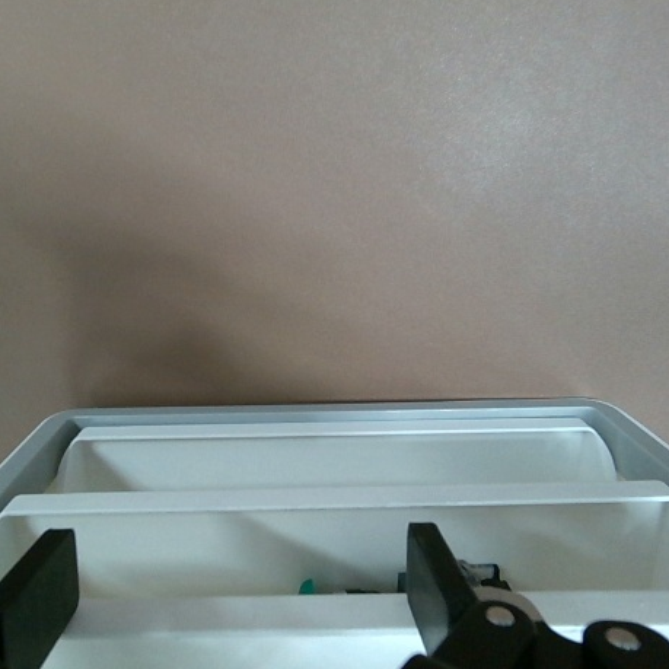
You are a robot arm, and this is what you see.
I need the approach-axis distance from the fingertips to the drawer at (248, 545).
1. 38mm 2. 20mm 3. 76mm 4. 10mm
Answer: 1
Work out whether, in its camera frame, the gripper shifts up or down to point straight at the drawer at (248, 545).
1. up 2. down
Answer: 2
